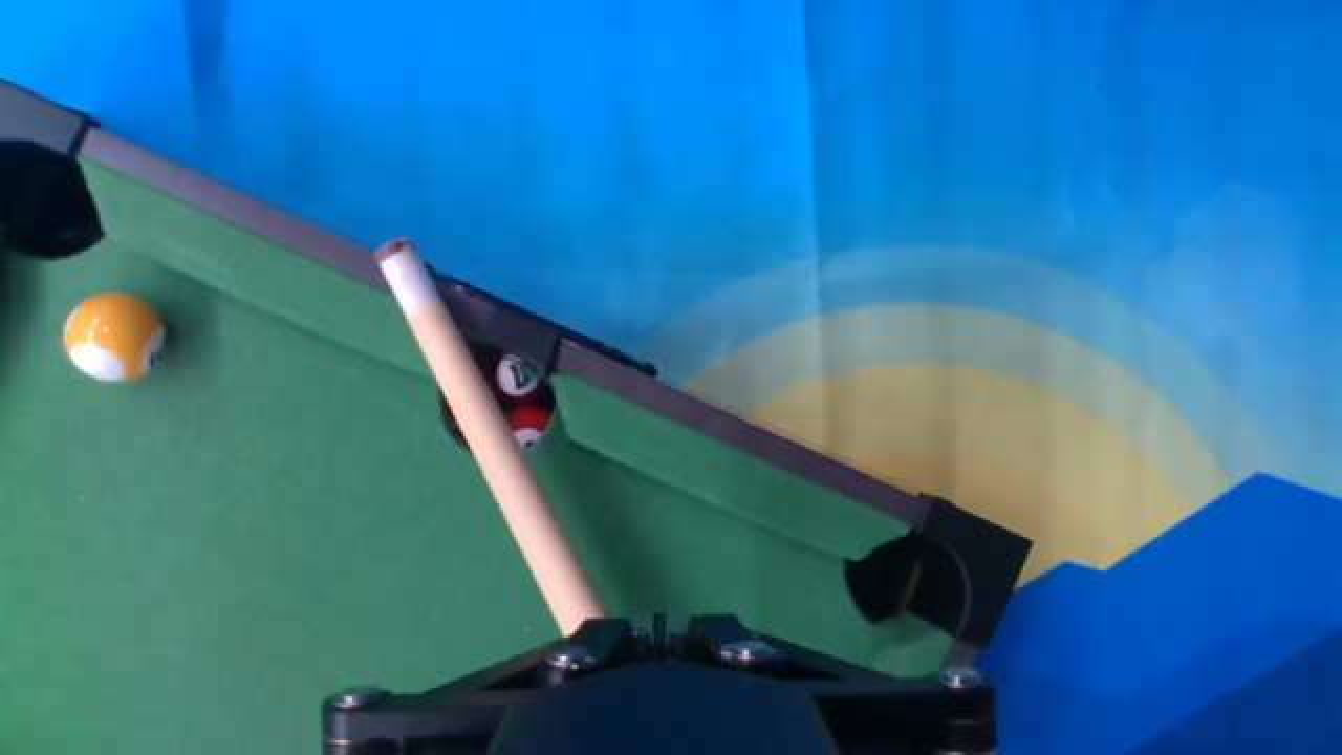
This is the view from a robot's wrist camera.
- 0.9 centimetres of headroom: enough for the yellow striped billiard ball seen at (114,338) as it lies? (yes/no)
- No.
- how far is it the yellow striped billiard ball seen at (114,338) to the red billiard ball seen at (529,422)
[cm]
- 12 centimetres.
